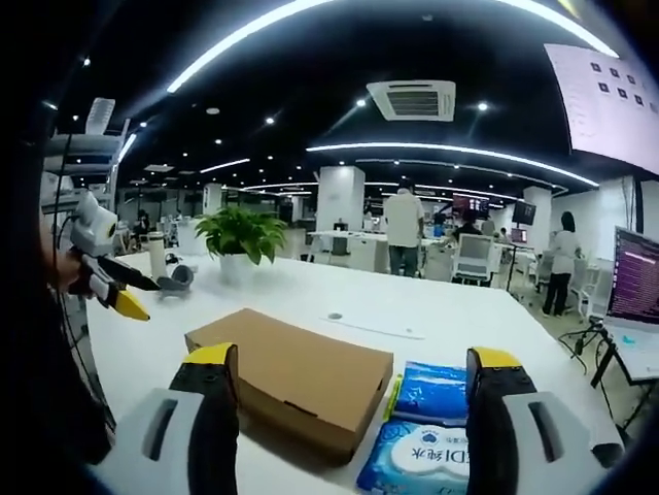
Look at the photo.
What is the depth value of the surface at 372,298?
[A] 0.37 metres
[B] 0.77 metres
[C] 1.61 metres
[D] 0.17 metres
B
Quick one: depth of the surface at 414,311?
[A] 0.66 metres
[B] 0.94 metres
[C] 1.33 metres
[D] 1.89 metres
A
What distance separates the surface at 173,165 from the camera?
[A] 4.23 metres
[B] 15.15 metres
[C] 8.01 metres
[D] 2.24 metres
A
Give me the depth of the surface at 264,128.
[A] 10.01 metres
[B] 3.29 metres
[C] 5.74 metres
B
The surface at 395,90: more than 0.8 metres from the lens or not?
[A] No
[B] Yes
B
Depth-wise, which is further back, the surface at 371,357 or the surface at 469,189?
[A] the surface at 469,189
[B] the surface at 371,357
A
